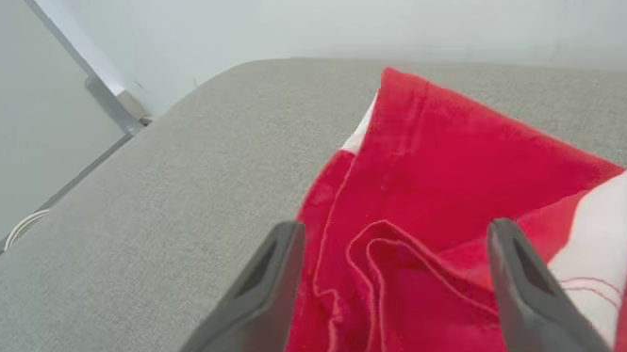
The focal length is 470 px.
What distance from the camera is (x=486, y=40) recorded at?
49.8 cm

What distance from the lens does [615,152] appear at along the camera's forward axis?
0.902 feet

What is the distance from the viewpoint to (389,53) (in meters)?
0.60

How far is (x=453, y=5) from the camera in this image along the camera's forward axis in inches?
19.72

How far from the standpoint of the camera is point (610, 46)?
401 mm

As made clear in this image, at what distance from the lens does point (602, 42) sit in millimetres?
406
